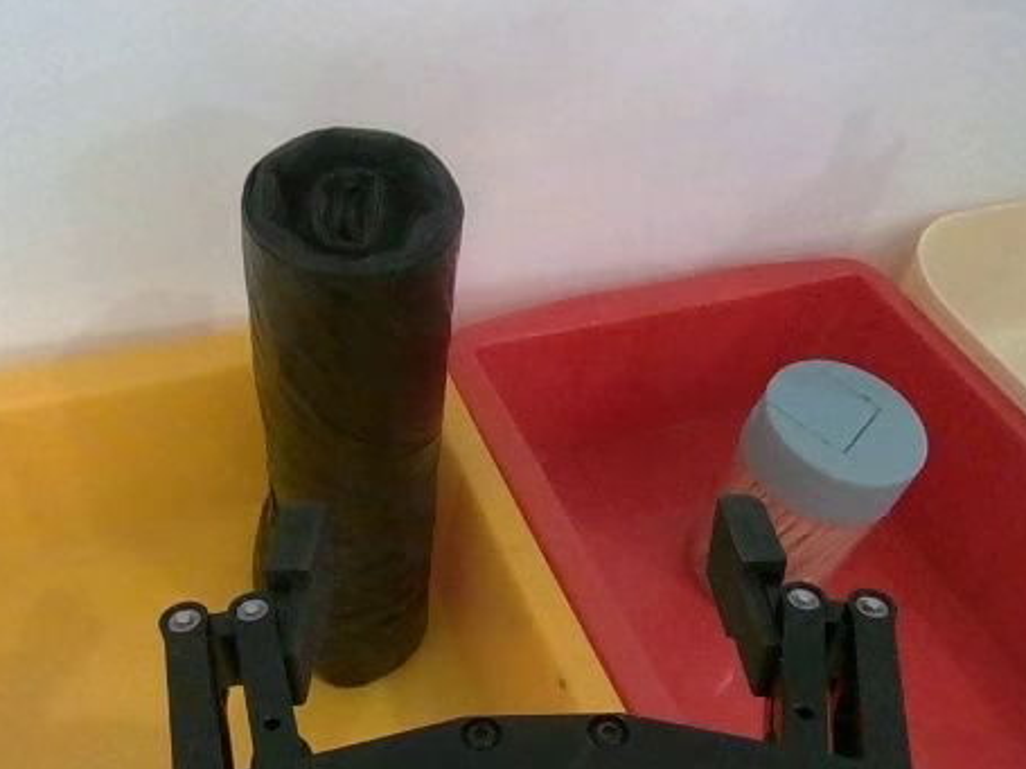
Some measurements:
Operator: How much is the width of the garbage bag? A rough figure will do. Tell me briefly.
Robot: About 4 cm, judging by the image.
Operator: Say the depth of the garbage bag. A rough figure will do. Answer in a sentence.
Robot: Its depth is about 19 cm.
